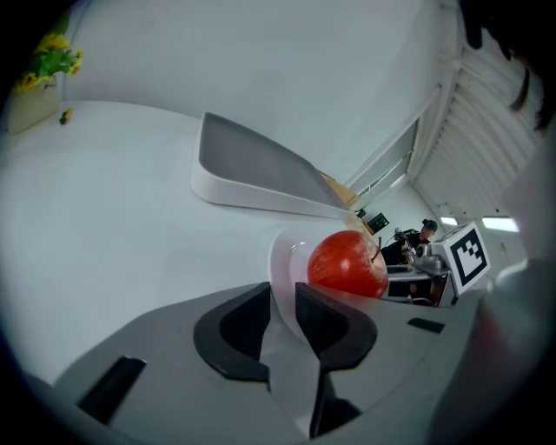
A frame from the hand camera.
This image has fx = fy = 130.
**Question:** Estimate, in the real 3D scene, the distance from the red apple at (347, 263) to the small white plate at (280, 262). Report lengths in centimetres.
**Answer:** 6 cm

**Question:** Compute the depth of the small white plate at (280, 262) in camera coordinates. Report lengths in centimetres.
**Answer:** 13 cm

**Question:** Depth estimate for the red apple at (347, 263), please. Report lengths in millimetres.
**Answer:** 88 mm

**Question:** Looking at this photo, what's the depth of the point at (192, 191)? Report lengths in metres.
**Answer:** 0.12 m

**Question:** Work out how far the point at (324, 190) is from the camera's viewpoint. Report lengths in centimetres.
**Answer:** 40 cm

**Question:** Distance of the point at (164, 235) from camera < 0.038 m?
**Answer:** no

